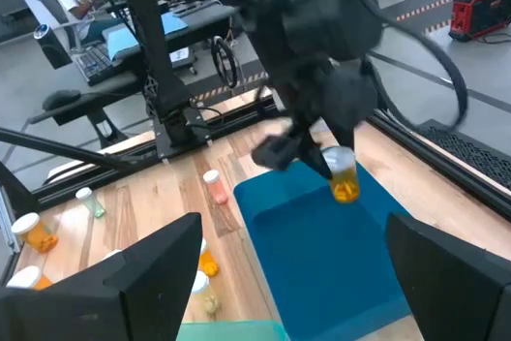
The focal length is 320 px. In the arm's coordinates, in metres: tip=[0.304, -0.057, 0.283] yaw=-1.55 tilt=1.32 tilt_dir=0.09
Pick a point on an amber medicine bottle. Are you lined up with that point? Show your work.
Amber medicine bottle: at (344, 178)
Spot straight below the gripper: below the picture
Offset right in the picture: about 0.048 m
Offset up in the picture: about 0.250 m
Picture right, in the arm's axes = (cos(yaw), sin(yaw)) = (cos(-1.55), sin(-1.55)) = (0.021, -1.000)
Picture up, in the arm's axes = (-sin(yaw), cos(yaw)) = (1.000, 0.021)
Move = offset right * picture right + offset up * picture up = 0.048 * (0.021, -1.000) + 0.250 * (1.000, 0.021) = (0.251, -0.043) m
New position = tip + move = (0.304, -0.057) + (0.251, -0.043) = (0.555, -0.100) m
Distance to move = sqrt(0.251^2 + (-0.043)^2) = 0.255 m
Lined up (within 0.02 m)? 0.255 >= 0.02, so no
